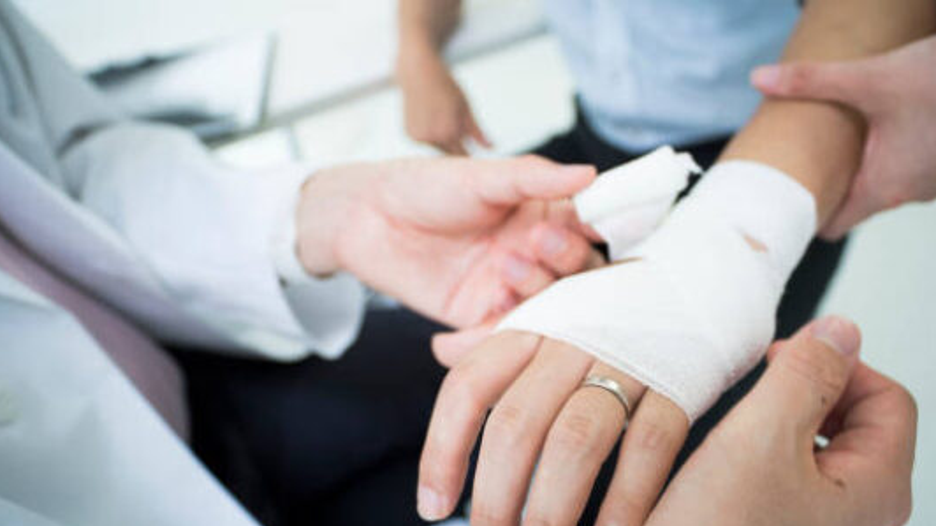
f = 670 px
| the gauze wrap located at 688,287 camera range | 329 millimetres |
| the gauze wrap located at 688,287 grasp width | 81 millimetres |
